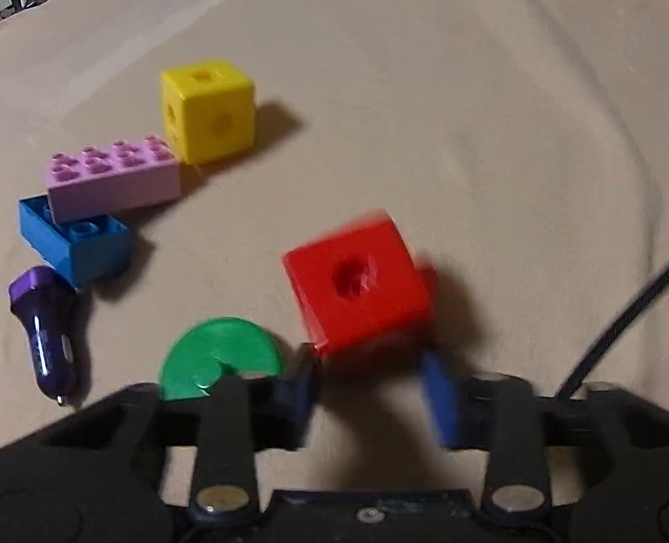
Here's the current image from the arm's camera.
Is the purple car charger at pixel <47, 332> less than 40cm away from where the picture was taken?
yes
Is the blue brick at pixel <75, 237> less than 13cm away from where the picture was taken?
no
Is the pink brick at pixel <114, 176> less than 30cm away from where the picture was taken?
yes
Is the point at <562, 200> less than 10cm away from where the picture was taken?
no
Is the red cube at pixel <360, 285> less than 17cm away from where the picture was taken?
yes
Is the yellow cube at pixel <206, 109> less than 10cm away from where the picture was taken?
no
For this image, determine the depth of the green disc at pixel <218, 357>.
Roughly 16.5cm from the viewpoint.
